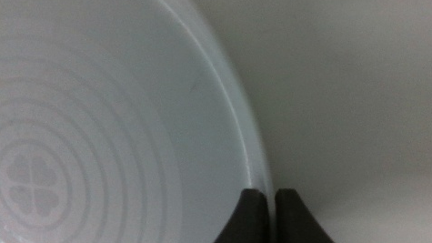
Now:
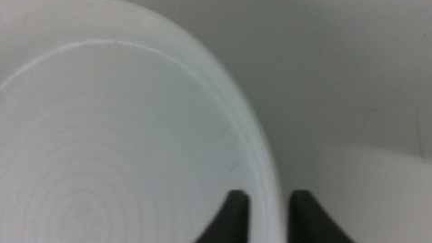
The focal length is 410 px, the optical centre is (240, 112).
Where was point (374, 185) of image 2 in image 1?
[394, 98]
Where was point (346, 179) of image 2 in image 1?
[352, 95]
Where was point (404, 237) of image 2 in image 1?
out of view
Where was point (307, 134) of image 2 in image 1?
[291, 34]
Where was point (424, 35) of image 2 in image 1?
out of view
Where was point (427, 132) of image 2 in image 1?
out of view
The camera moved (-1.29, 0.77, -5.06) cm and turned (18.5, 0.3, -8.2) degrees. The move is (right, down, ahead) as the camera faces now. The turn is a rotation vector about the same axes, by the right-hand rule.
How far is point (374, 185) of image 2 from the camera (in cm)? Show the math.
In image 1: (394, 98)
Lens distortion: small
With the camera's turn undone = (394, 98) rotated by (-18.5, -0.3, 8.2) degrees = (390, 257)
Parallax in y = 257 - 185 = 72 px
Pixels from centre = 257 - 112 = 145 px
Depth = (focal length * move down - pixels from centre * move ahead) / parallax = (410 * 0.77 - 145 * (-5.06)) / 72 = (315.7 - (-733.7)) / 72 = 1049.4 / 72 = 14.6 cm
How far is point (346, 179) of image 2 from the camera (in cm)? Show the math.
In image 1: (352, 95)
Lens distortion: small
With the camera's turn undone = (352, 95) rotated by (-18.5, -0.3, 8.2) degrees = (346, 247)
Parallax in y = 247 - 179 = 68 px
Pixels from centre = 247 - 112 = 135 px
Depth = (focal length * move down - pixels from centre * move ahead) / parallax = (410 * 0.77 - 135 * (-5.06)) / 68 = (315.7 - (-683.1)) / 68 = 998.8 / 68 = 14.7 cm
